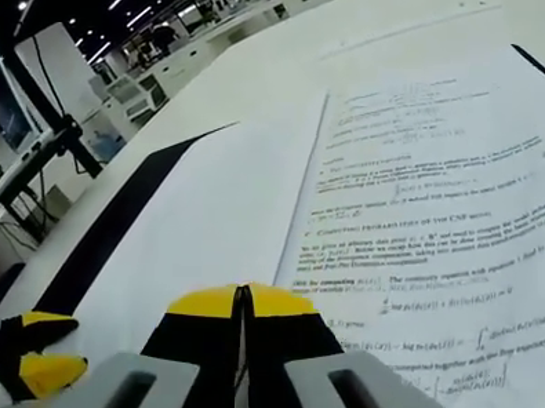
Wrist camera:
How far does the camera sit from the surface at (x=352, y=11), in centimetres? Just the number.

52.2

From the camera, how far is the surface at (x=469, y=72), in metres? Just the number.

0.167

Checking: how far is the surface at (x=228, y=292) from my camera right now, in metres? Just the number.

0.106

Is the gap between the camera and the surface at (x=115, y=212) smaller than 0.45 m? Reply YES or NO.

YES

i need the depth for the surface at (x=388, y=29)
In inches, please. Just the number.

13.3

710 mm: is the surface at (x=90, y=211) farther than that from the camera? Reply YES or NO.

NO

